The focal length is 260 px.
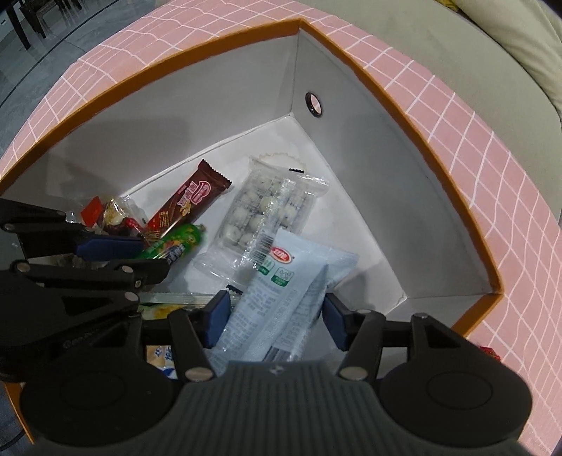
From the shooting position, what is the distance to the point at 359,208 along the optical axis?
19.9cm

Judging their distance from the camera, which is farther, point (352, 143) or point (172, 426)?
point (352, 143)

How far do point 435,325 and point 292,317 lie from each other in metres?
0.067

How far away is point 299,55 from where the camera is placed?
0.141 metres

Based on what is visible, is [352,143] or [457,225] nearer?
[457,225]

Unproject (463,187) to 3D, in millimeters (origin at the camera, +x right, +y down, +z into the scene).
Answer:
(196, -52, 224)

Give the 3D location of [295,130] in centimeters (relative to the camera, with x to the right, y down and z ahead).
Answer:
(1.5, -9.3, 21.5)

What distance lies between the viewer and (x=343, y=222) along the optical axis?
0.207m

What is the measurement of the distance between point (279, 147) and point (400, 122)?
0.406ft

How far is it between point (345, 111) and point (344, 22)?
28.3 centimetres

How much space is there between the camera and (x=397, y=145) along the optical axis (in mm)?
121

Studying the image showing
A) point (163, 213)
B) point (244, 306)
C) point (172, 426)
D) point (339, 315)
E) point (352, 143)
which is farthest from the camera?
point (163, 213)

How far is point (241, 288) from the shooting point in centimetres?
19.5

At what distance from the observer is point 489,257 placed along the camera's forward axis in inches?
3.71

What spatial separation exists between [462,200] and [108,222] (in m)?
0.224

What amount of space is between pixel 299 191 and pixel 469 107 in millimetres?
281

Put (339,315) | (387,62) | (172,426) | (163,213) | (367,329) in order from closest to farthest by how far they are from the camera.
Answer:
(172,426)
(367,329)
(339,315)
(163,213)
(387,62)

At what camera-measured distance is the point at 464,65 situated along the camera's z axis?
27.2 cm

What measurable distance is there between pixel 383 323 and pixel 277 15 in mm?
394

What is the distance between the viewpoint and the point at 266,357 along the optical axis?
0.113m

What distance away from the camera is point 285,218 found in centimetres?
20.7

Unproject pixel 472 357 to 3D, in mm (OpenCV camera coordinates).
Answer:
(55, 34, 53)
